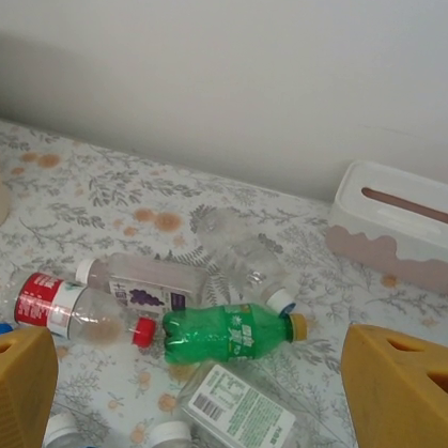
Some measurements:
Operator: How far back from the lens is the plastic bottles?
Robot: 44.6cm
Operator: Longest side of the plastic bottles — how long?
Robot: 15.7cm
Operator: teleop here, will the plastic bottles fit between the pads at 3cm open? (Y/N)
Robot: N
